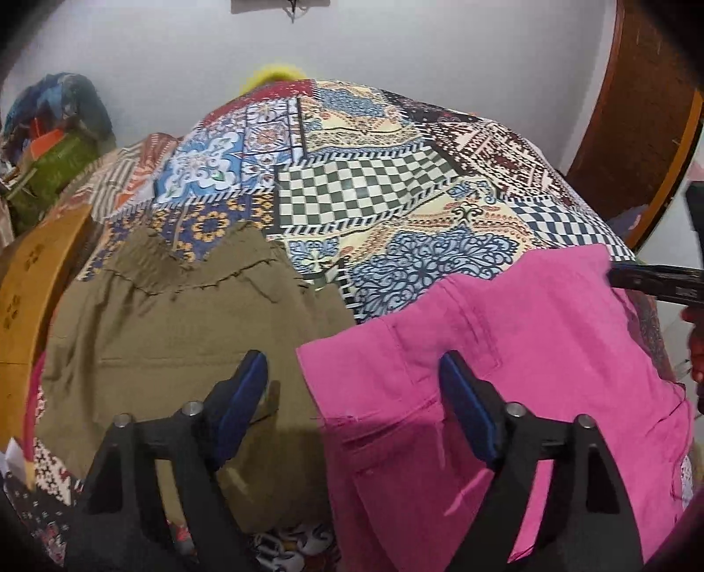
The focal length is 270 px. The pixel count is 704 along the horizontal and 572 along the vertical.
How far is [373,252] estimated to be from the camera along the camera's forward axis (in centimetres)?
22.6

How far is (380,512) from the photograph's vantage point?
2.99 inches

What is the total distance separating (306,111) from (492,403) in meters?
0.41

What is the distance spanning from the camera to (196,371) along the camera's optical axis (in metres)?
0.13

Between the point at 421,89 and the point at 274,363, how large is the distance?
145.3cm

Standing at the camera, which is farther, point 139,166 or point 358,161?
point 139,166

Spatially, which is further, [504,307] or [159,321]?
[159,321]

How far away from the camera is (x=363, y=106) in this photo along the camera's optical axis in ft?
1.24

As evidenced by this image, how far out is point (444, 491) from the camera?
77 mm

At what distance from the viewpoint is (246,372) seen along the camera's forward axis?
0.09 metres

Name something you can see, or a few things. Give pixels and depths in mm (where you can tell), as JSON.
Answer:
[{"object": "wooden board", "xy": [31, 281]}, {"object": "patchwork bedspread", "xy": [365, 185], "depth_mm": 297}, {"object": "olive pants", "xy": [175, 330], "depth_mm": 145}]

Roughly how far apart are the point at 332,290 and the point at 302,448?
114 millimetres

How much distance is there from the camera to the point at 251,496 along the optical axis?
0.10 metres

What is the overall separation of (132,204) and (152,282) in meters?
0.23

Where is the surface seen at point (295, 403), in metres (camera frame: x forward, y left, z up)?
(0.133, 0.031, -0.063)

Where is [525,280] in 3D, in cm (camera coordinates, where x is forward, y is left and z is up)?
(11.6, -8.7, 0.2)

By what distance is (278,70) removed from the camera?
0.88 metres

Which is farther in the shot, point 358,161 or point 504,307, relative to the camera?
point 358,161
